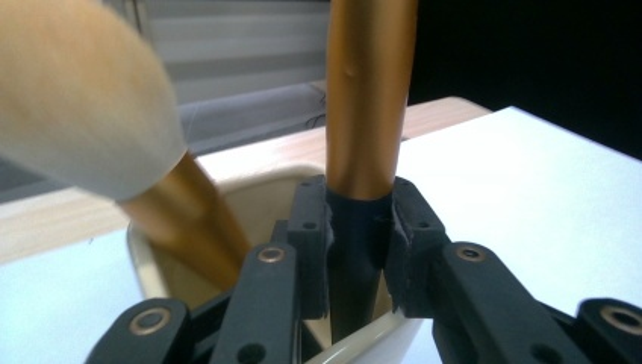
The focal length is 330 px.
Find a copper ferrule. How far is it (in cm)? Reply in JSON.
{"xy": [373, 25], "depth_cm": 6.7}
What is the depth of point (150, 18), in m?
1.110
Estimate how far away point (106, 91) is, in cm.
7.2
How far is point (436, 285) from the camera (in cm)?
7.2
